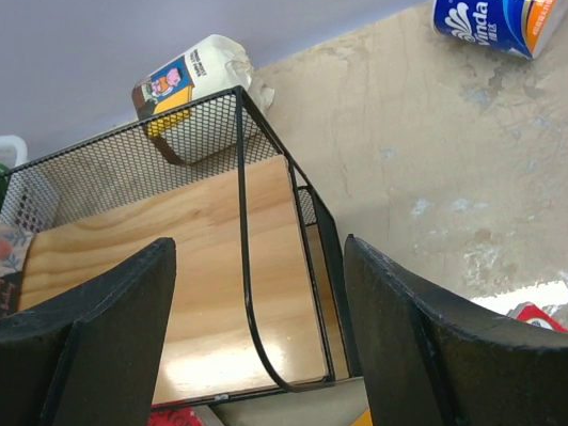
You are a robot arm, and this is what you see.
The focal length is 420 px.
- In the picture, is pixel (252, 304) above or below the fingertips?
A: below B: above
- A: below
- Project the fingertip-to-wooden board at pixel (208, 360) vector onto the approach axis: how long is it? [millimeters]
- 9 millimetres.
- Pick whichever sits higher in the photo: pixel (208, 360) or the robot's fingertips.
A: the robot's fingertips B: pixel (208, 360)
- A: the robot's fingertips
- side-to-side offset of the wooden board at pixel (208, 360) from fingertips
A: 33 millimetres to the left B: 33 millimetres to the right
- A: 33 millimetres to the left
